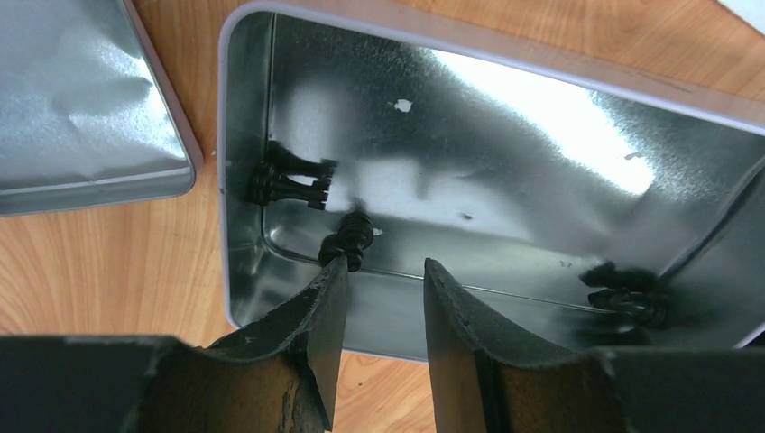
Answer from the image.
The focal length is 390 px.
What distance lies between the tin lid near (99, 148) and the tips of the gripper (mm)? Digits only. 123
